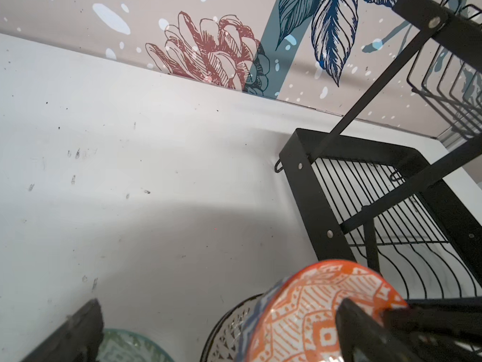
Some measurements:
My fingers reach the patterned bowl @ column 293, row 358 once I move 2 inches to the right, 3 inches down and 1 inch forward.
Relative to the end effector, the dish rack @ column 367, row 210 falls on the right.
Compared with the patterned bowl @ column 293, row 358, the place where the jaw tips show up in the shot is higher.
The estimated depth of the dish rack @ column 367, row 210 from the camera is 9 inches.
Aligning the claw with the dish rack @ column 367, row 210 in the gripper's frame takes 6 inches to the right and 2 inches down.
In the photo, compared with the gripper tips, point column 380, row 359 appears lower.
